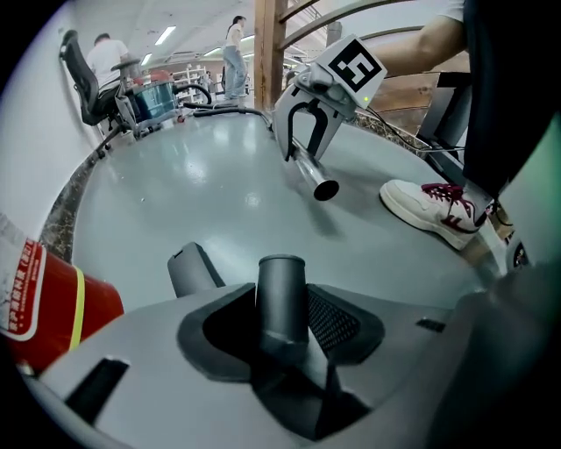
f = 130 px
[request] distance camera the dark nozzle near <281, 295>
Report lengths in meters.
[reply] 0.090 meters
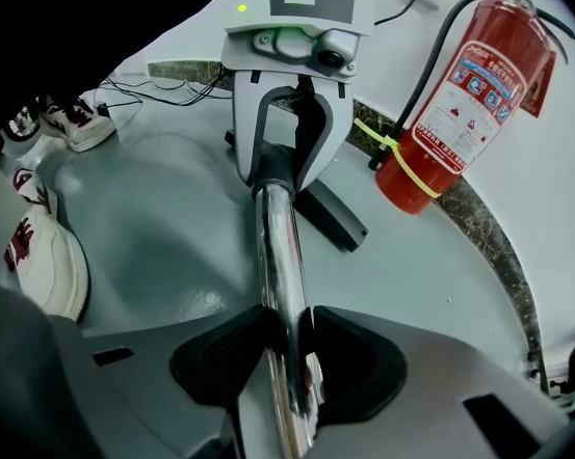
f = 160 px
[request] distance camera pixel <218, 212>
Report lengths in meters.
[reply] 0.188 meters
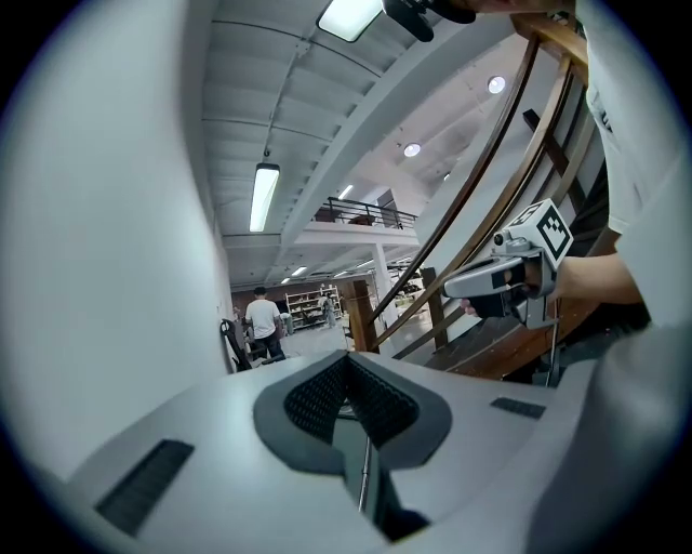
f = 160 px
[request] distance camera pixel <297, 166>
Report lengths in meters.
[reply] 1.563 meters
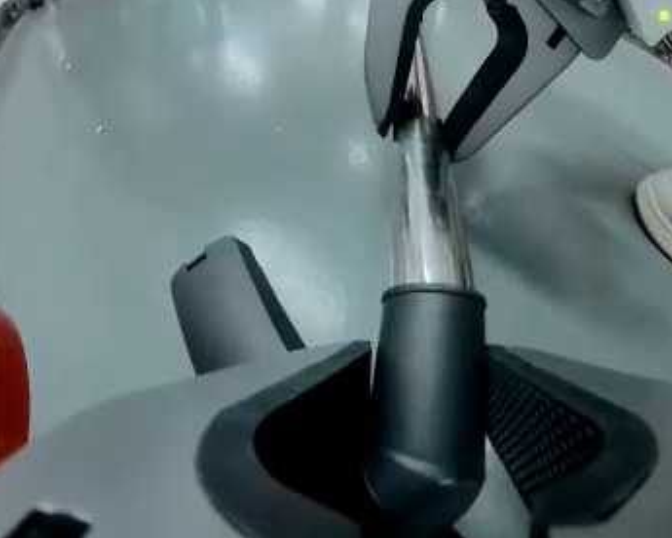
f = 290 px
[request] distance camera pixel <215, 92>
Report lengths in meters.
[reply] 0.271 meters
